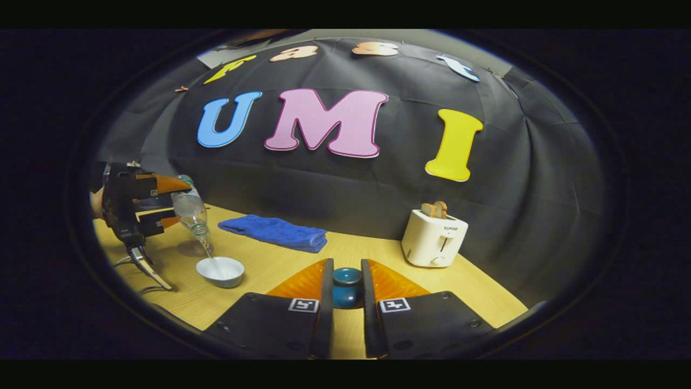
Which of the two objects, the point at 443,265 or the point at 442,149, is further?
the point at 442,149

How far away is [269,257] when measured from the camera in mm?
324

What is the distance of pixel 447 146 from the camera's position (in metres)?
0.416

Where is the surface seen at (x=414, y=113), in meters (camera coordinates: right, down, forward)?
(0.221, -0.345, 0.399)

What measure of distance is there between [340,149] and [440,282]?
19.12 inches

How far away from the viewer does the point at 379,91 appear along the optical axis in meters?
0.386

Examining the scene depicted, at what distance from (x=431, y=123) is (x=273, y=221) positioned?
0.650m

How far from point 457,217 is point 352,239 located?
1.288ft

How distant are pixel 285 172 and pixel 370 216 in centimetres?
32.0

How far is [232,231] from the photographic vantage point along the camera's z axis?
0.393 meters

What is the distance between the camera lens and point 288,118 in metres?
0.432

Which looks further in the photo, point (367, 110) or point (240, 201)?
point (240, 201)

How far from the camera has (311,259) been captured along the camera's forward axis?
356 millimetres

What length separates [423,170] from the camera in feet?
1.503

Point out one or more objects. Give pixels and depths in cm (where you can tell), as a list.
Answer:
- thin metal stand (143, 267)
- blue teacup lid (346, 286): 11.0 cm
- white toaster (435, 241): 33.0 cm
- bottle (190, 209)
- folded blue towel (277, 231): 46.6 cm

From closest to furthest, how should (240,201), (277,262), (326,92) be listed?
(277,262) → (326,92) → (240,201)

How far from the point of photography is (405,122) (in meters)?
0.415

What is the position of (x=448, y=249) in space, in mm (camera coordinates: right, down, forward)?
(253, 116, 326)
